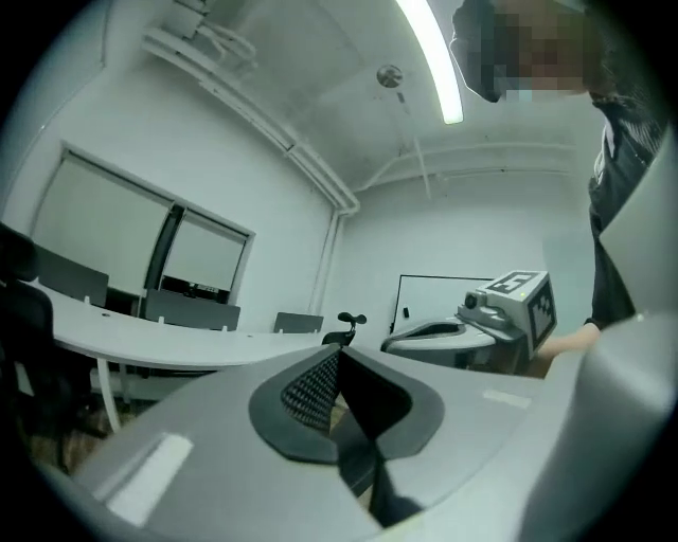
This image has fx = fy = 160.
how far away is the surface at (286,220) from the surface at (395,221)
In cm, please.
It comes to 164.5 cm.
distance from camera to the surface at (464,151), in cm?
173.6 cm.
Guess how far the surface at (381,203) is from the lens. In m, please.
It's about 2.635 m away.
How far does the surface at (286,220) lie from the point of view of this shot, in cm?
Approximately 196.3 cm.
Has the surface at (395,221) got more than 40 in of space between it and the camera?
Yes
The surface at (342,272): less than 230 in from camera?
Yes
